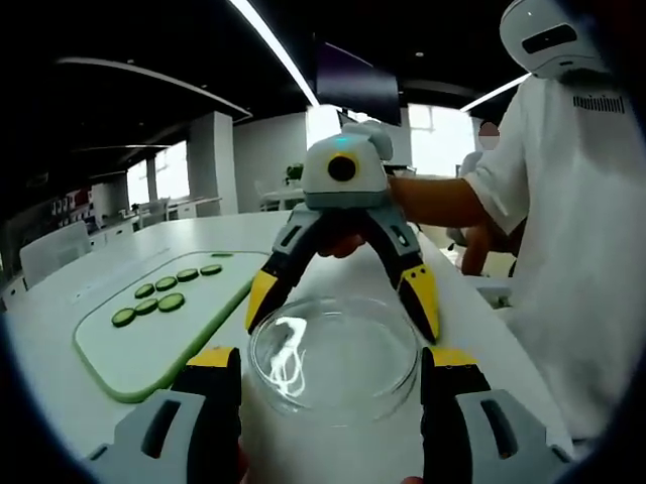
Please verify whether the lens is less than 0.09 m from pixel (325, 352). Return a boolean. false
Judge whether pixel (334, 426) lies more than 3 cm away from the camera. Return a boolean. true
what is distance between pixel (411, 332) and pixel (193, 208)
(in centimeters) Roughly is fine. Looks like 342 cm.
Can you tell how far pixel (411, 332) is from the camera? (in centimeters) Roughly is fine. Depth: 13 cm.
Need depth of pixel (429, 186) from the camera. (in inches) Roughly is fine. The depth is 11 in.
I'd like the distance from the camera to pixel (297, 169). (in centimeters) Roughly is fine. About 257 cm from the camera.
